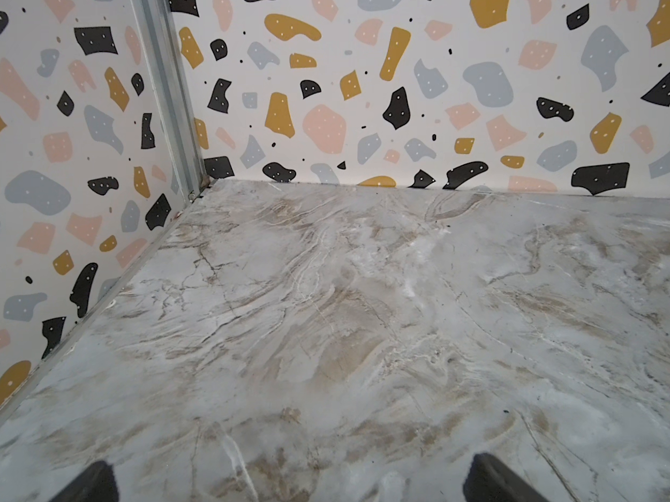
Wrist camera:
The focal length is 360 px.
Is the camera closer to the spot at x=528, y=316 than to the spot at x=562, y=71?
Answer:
yes
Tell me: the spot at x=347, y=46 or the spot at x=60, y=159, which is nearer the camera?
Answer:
the spot at x=60, y=159
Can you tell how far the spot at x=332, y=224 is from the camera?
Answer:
approx. 40 cm
